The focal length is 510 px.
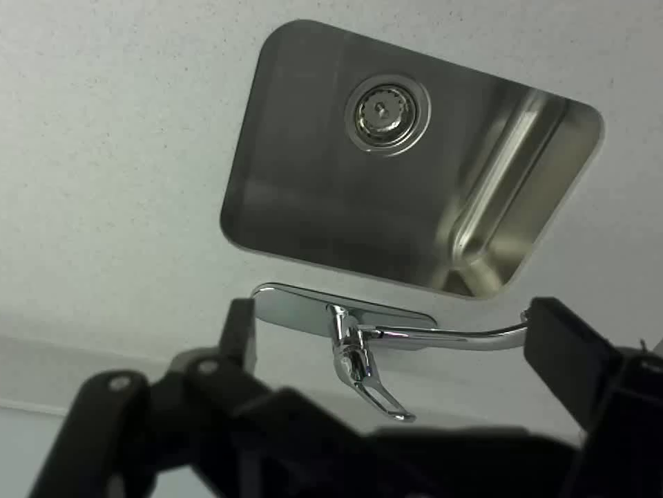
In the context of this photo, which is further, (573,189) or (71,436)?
(573,189)

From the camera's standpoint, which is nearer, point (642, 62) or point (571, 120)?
point (642, 62)

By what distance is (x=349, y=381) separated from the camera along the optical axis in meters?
0.579

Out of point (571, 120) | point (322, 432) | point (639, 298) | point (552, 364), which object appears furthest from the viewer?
point (639, 298)

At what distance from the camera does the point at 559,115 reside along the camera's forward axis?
66.8cm

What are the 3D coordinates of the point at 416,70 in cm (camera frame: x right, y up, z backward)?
(11.1, 23.6, -68.2)

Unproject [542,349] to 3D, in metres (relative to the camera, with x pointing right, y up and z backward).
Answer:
(0.063, -0.030, -0.157)

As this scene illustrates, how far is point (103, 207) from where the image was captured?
1.842 feet

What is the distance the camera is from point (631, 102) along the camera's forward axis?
0.550 m

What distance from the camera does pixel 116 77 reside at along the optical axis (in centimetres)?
48.8

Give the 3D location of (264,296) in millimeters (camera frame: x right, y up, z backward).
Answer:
(-86, -60, -637)

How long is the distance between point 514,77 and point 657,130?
177 millimetres

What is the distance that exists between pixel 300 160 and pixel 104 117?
0.286 metres

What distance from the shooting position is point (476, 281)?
0.745 metres

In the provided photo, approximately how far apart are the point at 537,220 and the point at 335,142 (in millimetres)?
284

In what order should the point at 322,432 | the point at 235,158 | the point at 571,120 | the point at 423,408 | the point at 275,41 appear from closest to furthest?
the point at 322,432 → the point at 275,41 → the point at 235,158 → the point at 571,120 → the point at 423,408

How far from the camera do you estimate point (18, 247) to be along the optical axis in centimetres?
57.9

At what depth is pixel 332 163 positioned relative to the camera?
73.1cm

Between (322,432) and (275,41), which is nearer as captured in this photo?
(322,432)

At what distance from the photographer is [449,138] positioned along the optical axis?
730 millimetres

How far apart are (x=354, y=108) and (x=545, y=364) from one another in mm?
587

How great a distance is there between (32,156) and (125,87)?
5.30 inches

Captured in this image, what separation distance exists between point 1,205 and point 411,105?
20.89 inches
